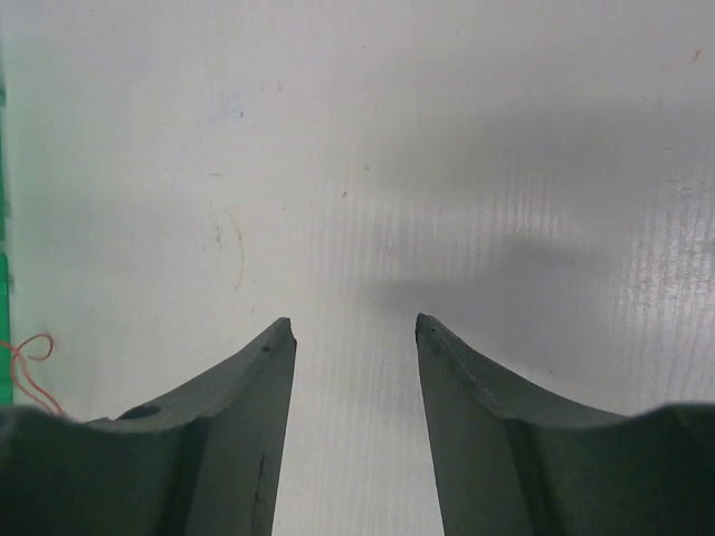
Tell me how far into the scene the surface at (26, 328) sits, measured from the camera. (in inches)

Roughly 14.1 in from the viewpoint.

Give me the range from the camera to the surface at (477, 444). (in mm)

76 mm.

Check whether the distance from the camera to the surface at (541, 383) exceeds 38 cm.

no

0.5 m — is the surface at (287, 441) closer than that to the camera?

yes

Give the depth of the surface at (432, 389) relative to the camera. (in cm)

Somewhere near 12.0 cm.

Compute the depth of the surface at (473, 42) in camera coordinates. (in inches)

6.8 in.

